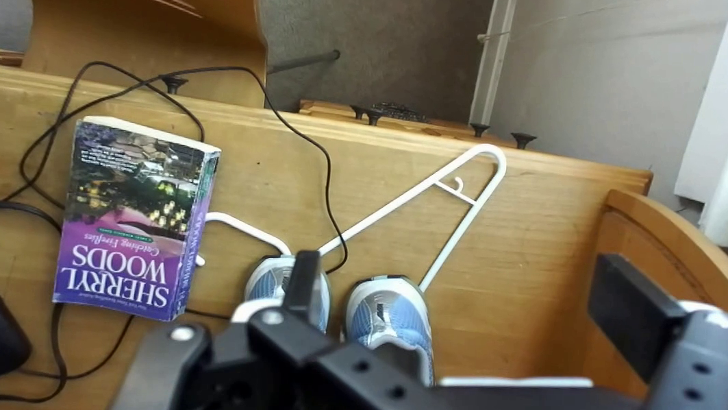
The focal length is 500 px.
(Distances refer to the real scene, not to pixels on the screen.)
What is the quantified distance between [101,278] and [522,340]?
432 mm

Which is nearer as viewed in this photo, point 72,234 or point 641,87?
point 72,234

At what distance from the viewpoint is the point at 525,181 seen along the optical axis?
505 millimetres

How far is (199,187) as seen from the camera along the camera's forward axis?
44.4 centimetres

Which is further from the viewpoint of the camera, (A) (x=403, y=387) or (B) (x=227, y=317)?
(B) (x=227, y=317)

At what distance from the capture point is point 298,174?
482 millimetres

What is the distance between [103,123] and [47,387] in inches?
11.57

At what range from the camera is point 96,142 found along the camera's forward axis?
0.419m

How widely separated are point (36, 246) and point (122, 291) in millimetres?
99

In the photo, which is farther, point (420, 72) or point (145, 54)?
point (420, 72)

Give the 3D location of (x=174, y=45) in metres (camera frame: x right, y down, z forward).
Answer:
(-0.273, -0.229, 0.726)

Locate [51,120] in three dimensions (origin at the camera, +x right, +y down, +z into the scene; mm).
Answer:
(-280, -76, 448)

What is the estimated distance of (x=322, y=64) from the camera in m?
1.182

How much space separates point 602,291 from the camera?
6.00 inches

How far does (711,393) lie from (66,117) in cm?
49.7

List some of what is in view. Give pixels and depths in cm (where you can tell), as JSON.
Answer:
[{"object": "thin black cable", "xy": [327, 173]}, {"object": "thick paperback book", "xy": [129, 221], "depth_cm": 44.4}, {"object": "slim white hanger", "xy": [397, 203]}]

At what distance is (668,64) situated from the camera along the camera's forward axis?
59.6 centimetres

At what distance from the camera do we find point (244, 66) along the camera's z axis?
0.718 meters
